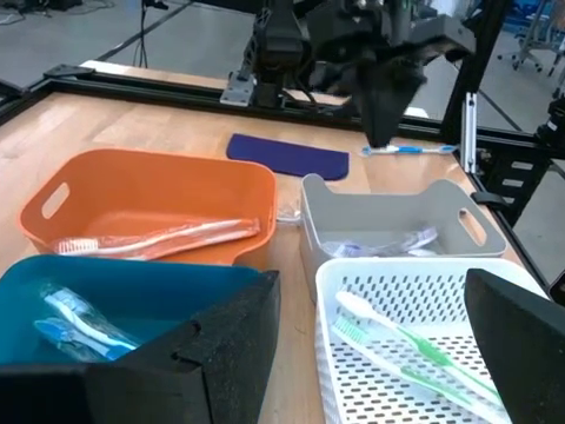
the on-screen vertical direction for getting the grey tray located at column 369, row 219 to the blue tray located at column 148, row 295 is down
As viewed by the camera, the white slotted tray located at column 410, row 286 sits, relative to the gripper fingers, on the right.
For the white slotted tray located at column 410, row 286 to get to the blue tray located at column 148, row 295, it must be dragged across the image to the left.
Relative to the toothbrush located at column 352, row 302, the grey tray located at column 369, row 219 in camera depth is farther.
